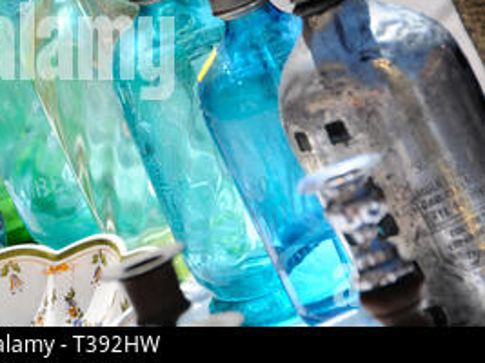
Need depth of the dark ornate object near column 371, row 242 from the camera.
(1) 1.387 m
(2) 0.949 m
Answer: 2
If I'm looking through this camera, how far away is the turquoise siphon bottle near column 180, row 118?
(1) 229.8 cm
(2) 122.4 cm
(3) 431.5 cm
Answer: 2
